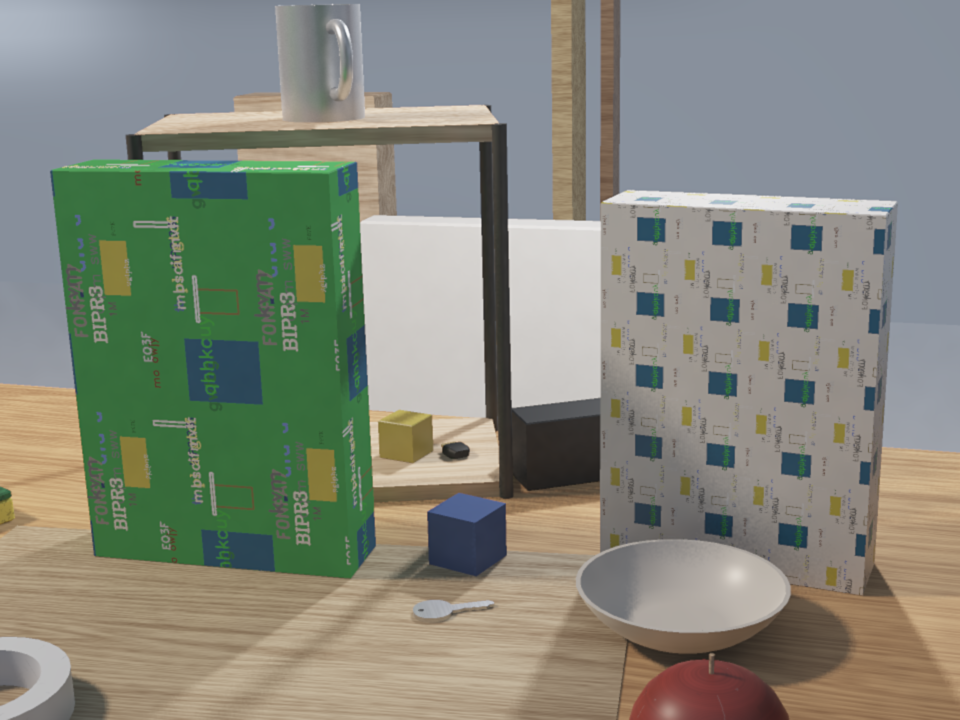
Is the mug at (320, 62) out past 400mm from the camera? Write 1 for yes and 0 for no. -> 1
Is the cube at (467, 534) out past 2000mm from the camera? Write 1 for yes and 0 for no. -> 0
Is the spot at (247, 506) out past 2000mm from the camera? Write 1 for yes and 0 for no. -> 0
